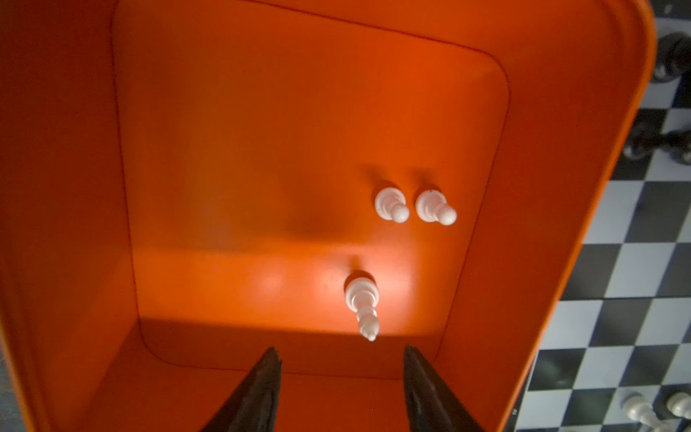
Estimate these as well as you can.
> Tell me the distance from the viewpoint to the spot at (225, 283). Report lengths in centimeters.
about 14 centimeters
> Tell me the distance from the viewpoint to the spot at (323, 203). Report lengths in centimeters.
about 13 centimeters
> Tell me the distance from the viewpoint to the spot at (120, 93). Report lengths in centimeters.
about 11 centimeters
> Tell me the distance from the viewpoint to the spot at (367, 19). Report lengths in centimeters.
about 10 centimeters
> Tell me the distance from the viewpoint to the spot at (461, 304). Report lengths in centimeters.
about 14 centimeters
> Tell me the distance from the viewpoint to the spot at (534, 158). Report lengths in centimeters.
about 10 centimeters
